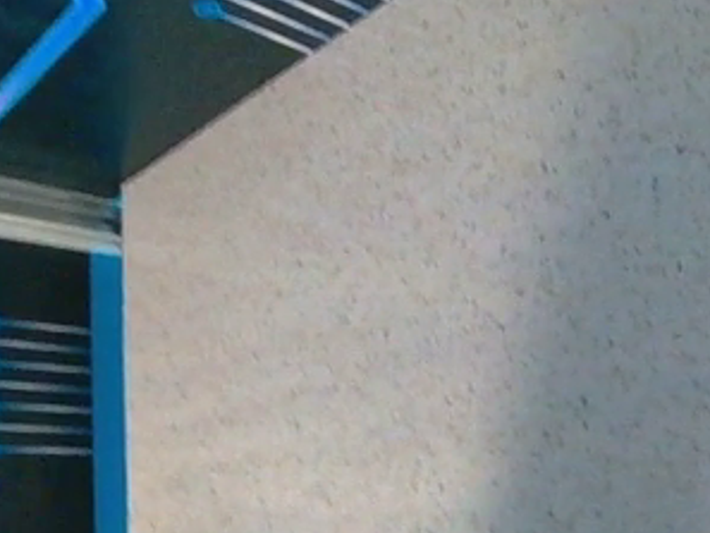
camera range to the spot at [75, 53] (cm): 62
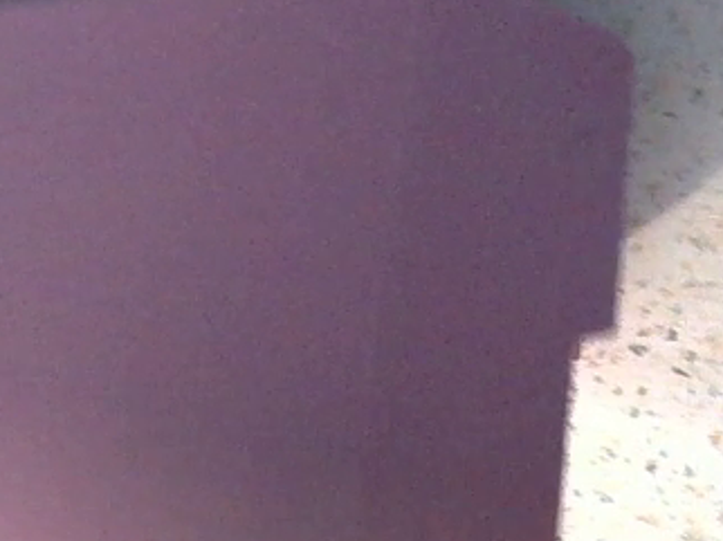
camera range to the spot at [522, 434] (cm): 9
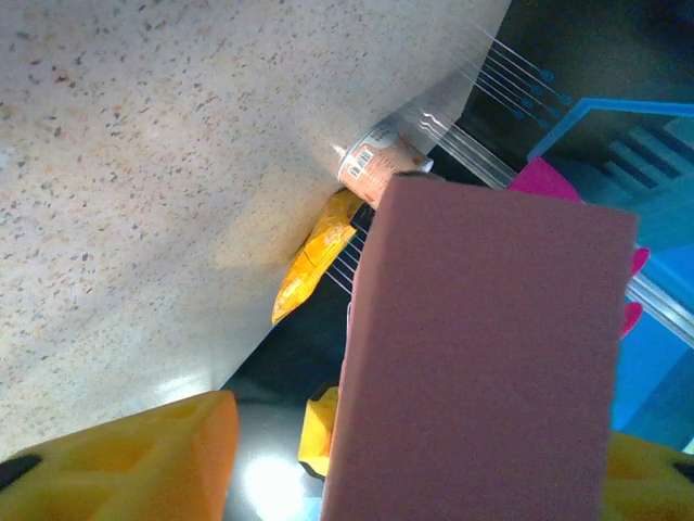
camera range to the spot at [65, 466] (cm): 6
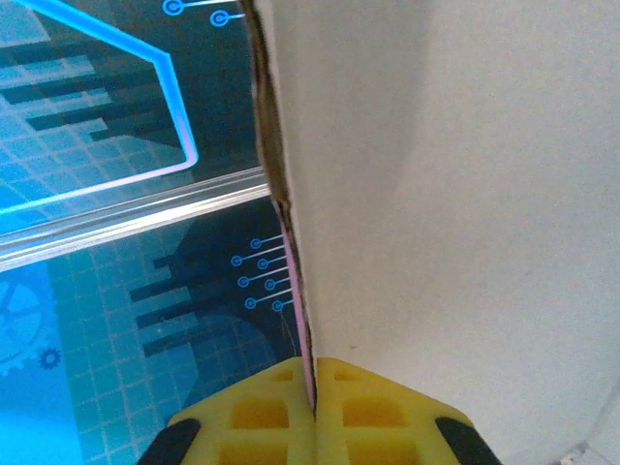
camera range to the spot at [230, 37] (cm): 38
